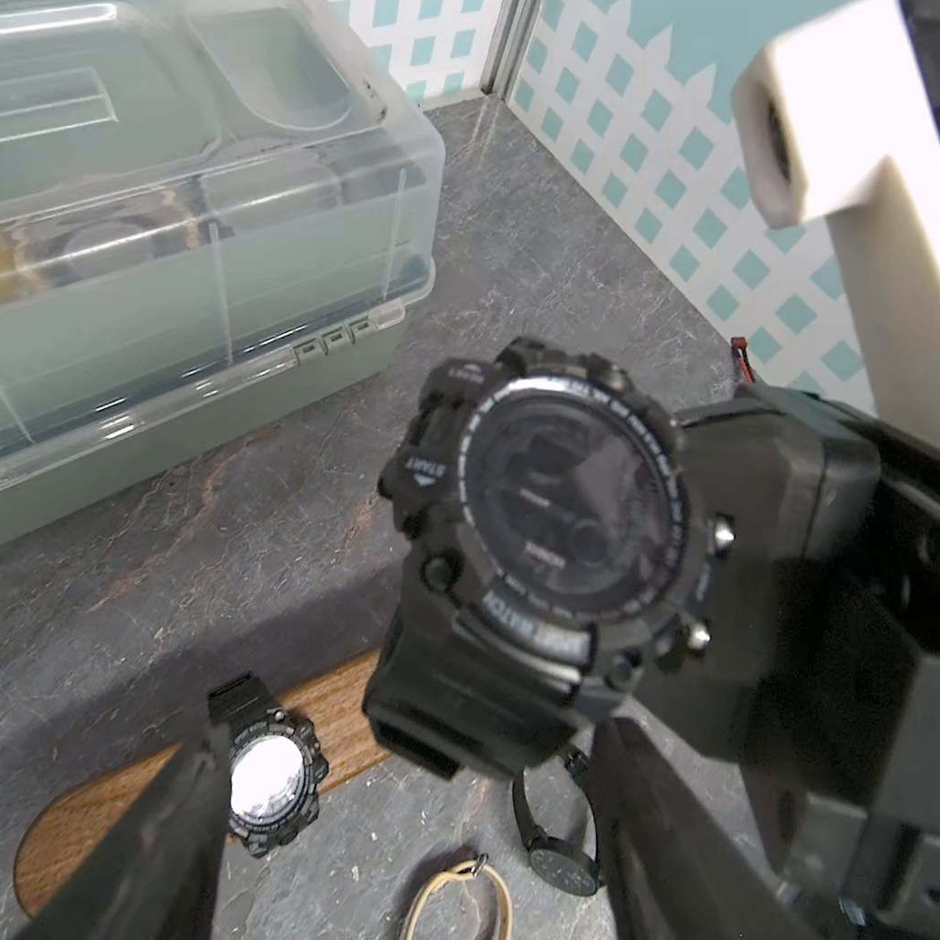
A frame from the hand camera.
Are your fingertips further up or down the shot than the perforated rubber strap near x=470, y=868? Up.
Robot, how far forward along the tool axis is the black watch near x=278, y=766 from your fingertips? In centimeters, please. 11.7 cm.
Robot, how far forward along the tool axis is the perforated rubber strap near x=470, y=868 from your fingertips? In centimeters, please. 14.2 cm.
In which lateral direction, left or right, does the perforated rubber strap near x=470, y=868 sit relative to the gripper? Right.
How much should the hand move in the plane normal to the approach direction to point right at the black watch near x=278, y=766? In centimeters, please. 6.0 cm to the left; 16.9 cm down.
